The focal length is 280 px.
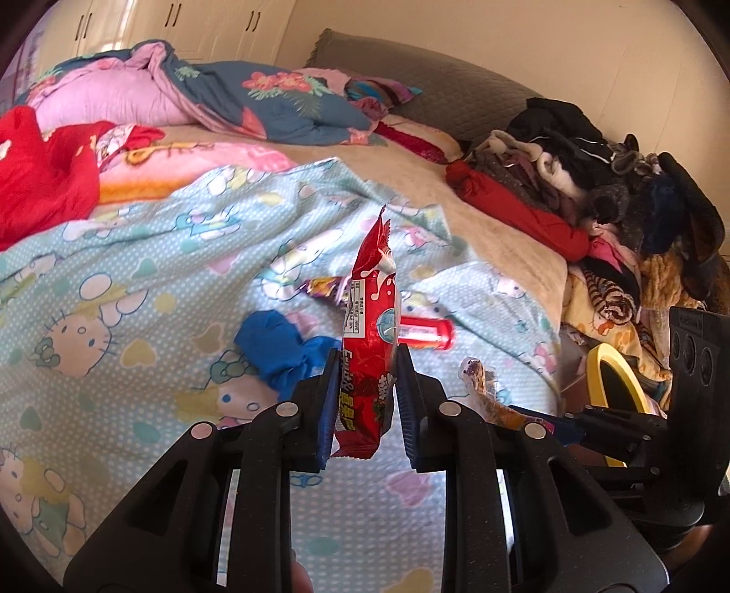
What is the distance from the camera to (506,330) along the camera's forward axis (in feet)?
1.07

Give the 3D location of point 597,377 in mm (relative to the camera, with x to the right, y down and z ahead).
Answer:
(289, 109, 248)

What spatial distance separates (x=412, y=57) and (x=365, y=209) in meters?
1.59

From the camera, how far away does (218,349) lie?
0.628 ft

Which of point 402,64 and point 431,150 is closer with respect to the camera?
point 431,150

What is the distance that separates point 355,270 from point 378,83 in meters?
1.64

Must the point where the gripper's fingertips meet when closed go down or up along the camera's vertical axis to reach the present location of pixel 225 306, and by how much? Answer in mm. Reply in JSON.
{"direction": "up", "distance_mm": 21}

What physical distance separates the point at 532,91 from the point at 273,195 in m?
1.65

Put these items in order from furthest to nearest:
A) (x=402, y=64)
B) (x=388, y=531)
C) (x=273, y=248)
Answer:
(x=402, y=64)
(x=273, y=248)
(x=388, y=531)

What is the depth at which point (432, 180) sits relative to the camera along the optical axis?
2.685ft

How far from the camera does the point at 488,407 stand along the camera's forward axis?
147 millimetres

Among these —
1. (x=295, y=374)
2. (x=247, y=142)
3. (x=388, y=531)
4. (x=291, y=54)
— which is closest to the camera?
(x=388, y=531)

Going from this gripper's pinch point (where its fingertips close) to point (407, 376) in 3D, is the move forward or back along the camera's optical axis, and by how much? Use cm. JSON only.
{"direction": "back", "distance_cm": 3.4}

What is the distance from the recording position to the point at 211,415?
6.09 inches

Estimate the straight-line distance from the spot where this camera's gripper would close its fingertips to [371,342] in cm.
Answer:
2.3

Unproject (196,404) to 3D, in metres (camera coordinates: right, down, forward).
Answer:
(-0.116, 0.078, 0.156)

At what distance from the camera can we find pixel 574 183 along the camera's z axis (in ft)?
2.44

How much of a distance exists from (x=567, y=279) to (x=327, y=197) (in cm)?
86.3

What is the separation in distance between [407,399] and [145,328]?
214mm

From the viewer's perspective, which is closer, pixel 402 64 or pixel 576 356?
pixel 576 356

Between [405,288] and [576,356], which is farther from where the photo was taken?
[576,356]

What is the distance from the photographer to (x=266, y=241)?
0.945ft

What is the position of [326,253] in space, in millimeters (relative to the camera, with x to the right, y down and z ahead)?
(-44, -43, 320)

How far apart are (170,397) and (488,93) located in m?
1.70

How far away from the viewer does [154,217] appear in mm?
245

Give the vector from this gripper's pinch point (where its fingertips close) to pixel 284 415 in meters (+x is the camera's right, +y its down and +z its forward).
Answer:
(-0.024, 0.002, -0.055)

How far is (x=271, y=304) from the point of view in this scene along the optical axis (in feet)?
0.79
